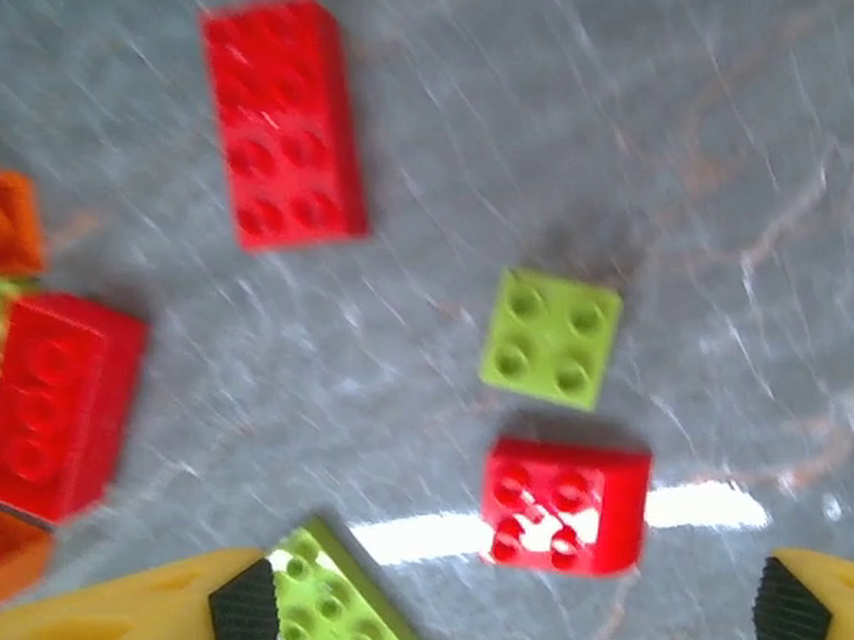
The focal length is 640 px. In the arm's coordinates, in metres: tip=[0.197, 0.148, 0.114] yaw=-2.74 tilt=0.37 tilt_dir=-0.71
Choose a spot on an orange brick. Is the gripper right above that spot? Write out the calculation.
Orange brick: at (10, 235)
Spot straight below the gripper: (570, 413)
Error right in the picture ≈ -0.172 m
Error up in the picture ≈ 0.053 m
Picture right, in the arm's axes = (cos(yaw), sin(yaw)) = (cos(-2.74), sin(-2.74)) = (-0.920, -0.391)
Picture up, in the arm's axes = (-sin(yaw), cos(yaw)) = (0.391, -0.920)
Move = error right · picture right + error up · picture up = -0.172 · (-0.920, -0.391) + 0.053 · (0.391, -0.920) = (0.179, 0.018) m
Target = tip + move = (0.197, 0.148) + (0.179, 0.018) = (0.376, 0.166) m
Distance to move = √(0.179² + 0.018²) = 0.180 m
Lined up (within 0.02 m)? 0.180 ≥ 0.02, so no
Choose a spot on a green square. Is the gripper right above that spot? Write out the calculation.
Green square: at (550, 337)
Spot straight below the gripper: (570, 413)
Error right in the picture ≈ -0.003 m
Error up in the picture ≈ 0.025 m
Picture right, in the arm's axes = (cos(yaw), sin(yaw)) = (cos(-2.74), sin(-2.74)) = (-0.920, -0.391)
Picture up, in the arm's axes = (-sin(yaw), cos(yaw)) = (0.391, -0.920)
Move = error right · picture right + error up · picture up = -0.003 · (-0.920, -0.391) + 0.025 · (0.391, -0.920) = (0.013, -0.022) m
Target = tip + move = (0.197, 0.148) + (0.013, -0.022) = (0.210, 0.126) m
Distance to move = √(0.013² + (-0.022)²) = 0.026 m
Lined up (within 0.02 m)? 0.026 ≥ 0.02, so no
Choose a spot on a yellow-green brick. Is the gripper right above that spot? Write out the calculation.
Yellow-green brick: at (0, 292)
Spot straight below the gripper: (570, 413)
Error right in the picture ≈ -0.176 m
Error up in the picture ≈ 0.036 m
Picture right, in the arm's axes = (cos(yaw), sin(yaw)) = (cos(-2.74), sin(-2.74)) = (-0.920, -0.391)
Picture up, in the arm's axes = (-sin(yaw), cos(yaw)) = (0.391, -0.920)
Move = error right · picture right + error up · picture up = -0.176 · (-0.920, -0.391) + 0.036 · (0.391, -0.920) = (0.176, 0.036) m
Target = tip + move = (0.197, 0.148) + (0.176, 0.036) = (0.373, 0.184) m
Distance to move = √(0.176² + 0.036²) = 0.180 m
Lined up (within 0.02 m)? 0.180 ≥ 0.02, so no
